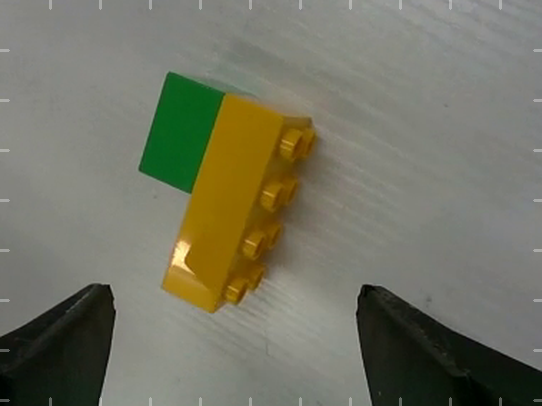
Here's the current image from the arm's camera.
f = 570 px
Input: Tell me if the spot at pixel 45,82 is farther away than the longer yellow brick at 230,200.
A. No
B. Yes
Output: B
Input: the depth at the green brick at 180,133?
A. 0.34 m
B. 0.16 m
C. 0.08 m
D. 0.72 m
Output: B
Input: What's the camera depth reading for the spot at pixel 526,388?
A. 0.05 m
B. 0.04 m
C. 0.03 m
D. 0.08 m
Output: D
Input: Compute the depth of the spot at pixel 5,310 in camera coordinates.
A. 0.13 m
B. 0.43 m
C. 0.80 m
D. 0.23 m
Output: D
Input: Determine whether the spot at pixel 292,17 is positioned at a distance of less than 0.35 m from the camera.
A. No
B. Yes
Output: B
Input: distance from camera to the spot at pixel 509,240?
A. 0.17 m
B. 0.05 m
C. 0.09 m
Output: A
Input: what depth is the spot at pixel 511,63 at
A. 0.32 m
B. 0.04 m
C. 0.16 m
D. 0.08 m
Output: C
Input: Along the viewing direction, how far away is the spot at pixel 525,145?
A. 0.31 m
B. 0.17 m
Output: B
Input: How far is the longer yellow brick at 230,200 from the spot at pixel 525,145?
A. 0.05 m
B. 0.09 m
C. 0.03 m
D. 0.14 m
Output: B
